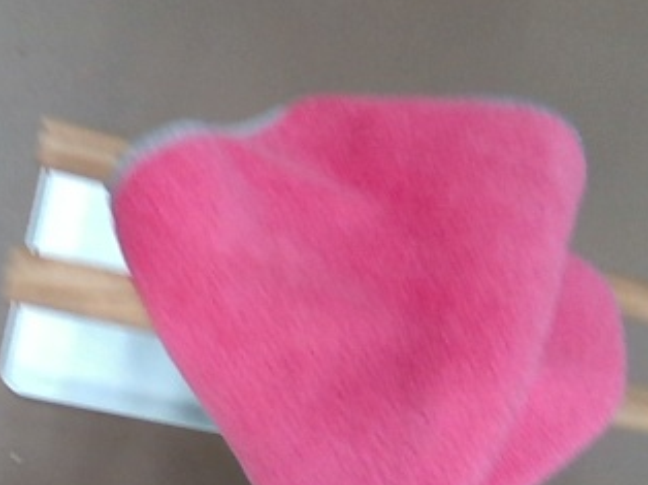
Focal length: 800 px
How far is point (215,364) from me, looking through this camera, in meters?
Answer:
Its depth is about 0.184 m.
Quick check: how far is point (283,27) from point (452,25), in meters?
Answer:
About 0.084 m.
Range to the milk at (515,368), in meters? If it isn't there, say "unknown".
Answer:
unknown
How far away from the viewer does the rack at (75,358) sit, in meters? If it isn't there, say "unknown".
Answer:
Close to 0.311 m.
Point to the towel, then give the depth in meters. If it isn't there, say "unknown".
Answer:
(384,327), 0.194 m
